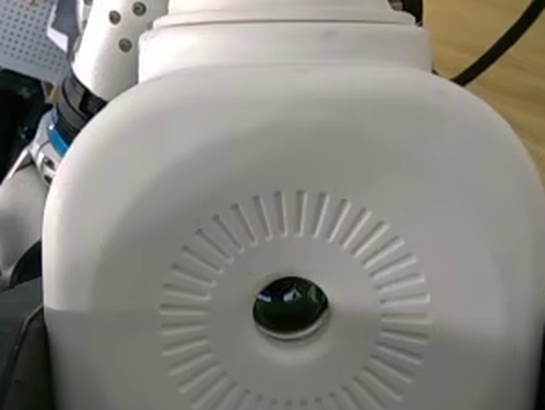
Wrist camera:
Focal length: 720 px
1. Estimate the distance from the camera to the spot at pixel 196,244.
7.7 centimeters
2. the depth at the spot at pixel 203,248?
7.7 centimeters
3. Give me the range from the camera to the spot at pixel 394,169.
7.6 centimeters
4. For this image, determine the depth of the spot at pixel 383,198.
7.7 centimeters
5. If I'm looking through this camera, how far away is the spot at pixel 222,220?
7.7 centimeters
